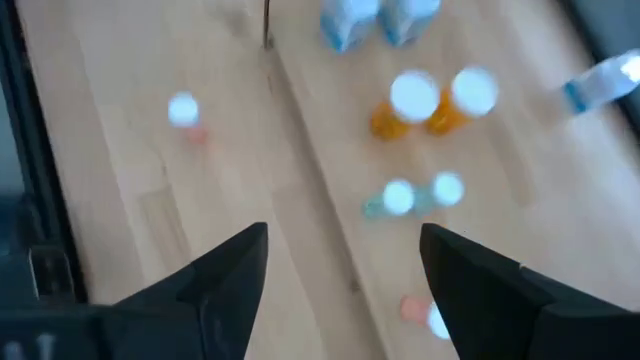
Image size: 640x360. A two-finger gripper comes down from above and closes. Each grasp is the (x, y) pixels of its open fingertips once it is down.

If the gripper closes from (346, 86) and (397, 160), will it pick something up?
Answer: No

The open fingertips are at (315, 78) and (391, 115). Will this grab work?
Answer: No

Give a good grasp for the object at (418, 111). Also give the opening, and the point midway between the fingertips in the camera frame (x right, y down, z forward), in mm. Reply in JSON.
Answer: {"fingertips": [[375, 87], [425, 133]], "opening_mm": 66, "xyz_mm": [80, -66, 313]}

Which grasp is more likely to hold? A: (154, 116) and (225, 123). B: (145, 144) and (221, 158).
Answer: A

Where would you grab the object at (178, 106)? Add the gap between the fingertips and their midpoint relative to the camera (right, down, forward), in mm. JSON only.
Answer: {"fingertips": [[166, 133], [212, 115]], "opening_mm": 47, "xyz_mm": [-129, -54, 324]}

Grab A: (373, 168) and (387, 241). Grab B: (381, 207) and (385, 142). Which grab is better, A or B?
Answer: A

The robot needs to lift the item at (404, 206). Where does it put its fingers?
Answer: [[374, 180], [397, 228]]

